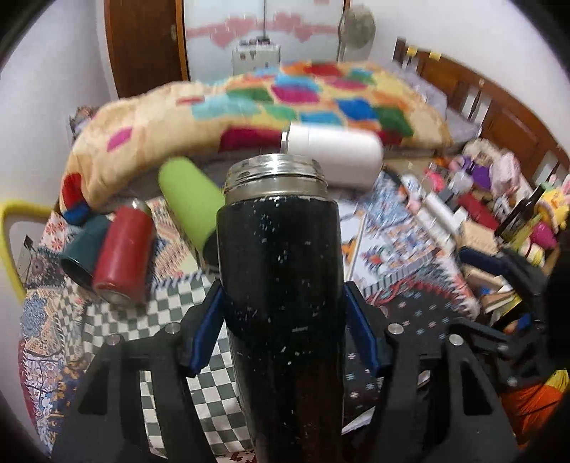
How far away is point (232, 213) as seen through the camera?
0.094 m

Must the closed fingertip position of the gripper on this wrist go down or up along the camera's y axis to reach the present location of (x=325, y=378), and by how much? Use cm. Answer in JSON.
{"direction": "down", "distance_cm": 3.6}

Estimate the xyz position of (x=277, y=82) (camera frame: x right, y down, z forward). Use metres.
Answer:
(-0.030, -0.539, 0.675)

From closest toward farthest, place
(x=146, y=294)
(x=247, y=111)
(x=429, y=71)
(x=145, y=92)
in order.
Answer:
(x=146, y=294) < (x=247, y=111) < (x=429, y=71) < (x=145, y=92)

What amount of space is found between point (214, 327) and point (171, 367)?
0.035 metres

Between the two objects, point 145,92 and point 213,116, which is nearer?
point 213,116

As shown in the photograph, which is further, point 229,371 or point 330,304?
point 229,371

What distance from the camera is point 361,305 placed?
0.091 metres

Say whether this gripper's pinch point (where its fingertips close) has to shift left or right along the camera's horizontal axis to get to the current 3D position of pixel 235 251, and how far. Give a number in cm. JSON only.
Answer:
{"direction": "left", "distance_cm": 2.1}

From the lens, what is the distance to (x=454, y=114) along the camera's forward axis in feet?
2.767

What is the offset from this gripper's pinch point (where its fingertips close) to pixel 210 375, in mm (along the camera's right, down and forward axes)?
(-68, 98, 28)

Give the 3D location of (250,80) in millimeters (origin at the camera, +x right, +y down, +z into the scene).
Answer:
(-130, -559, 678)

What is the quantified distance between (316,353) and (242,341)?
3.4 cm

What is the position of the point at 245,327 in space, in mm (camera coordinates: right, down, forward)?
(-17, 43, 88)

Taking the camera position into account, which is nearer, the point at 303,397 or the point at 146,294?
the point at 303,397

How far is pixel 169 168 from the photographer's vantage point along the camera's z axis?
259 mm

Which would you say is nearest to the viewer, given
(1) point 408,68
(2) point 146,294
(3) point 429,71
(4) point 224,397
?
(4) point 224,397

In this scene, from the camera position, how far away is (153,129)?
1.381ft

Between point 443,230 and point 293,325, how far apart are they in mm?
622

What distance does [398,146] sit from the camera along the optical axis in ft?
2.290

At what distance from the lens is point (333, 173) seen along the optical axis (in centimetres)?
28.7

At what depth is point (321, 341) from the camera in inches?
3.41

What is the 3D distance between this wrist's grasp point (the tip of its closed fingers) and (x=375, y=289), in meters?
0.137

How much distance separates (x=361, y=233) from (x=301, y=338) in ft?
0.690

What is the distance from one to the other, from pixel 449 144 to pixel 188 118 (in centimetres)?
103.0

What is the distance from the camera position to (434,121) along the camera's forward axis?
2.340 ft

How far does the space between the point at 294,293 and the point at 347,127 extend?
2.093ft
